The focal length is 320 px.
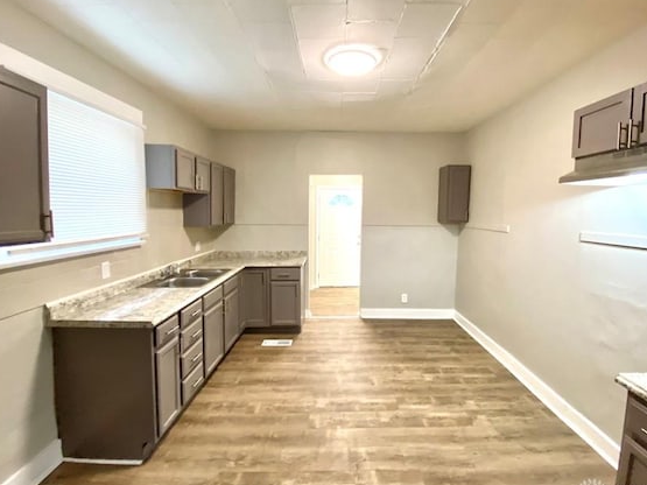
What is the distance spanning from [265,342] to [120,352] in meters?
2.10

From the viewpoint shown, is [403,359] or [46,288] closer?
[46,288]

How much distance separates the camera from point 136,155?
2871 mm

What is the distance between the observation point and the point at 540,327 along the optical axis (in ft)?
9.22

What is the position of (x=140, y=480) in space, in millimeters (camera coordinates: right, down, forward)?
(-1080, 1410, 2030)

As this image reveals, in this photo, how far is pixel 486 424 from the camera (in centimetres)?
244

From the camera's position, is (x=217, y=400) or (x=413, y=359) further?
(x=413, y=359)

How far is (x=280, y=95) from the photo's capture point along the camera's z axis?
10.3 feet

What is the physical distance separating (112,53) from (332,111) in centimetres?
207

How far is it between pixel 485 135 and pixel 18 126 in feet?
13.8

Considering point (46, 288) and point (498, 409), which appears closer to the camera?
point (46, 288)

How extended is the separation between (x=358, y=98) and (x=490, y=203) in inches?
78.8

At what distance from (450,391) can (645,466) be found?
69.0 inches

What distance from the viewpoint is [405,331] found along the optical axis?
172 inches

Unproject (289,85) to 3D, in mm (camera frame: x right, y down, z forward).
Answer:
(-297, -1404, 2874)

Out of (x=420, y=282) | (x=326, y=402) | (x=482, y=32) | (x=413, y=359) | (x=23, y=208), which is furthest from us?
(x=420, y=282)

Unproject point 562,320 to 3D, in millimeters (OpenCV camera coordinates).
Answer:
(1913, 616, 2531)

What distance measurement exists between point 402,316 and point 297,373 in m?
2.18

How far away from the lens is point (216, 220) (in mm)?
4063

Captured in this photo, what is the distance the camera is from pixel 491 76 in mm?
2556

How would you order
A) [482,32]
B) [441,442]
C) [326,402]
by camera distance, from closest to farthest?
[482,32]
[441,442]
[326,402]

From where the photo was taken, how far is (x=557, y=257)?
101 inches

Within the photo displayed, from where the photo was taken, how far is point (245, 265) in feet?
13.8
